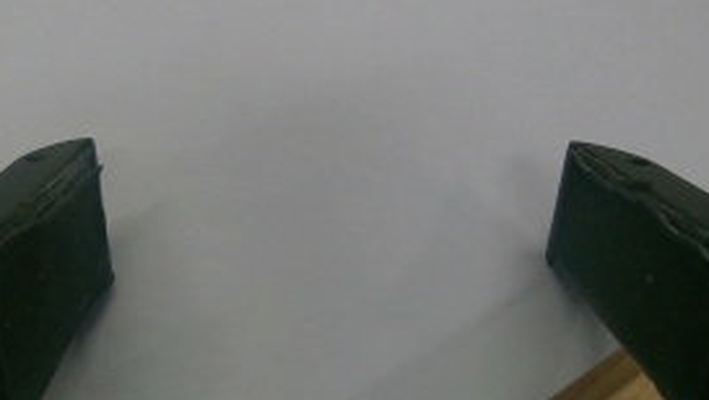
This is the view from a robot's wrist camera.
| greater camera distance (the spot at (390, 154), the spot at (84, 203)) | The spot at (390, 154) |
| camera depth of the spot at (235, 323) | 9.6 centimeters |
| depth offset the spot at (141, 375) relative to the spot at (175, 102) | -3.1 centimeters |
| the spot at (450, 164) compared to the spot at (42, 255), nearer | The spot at (42, 255) |
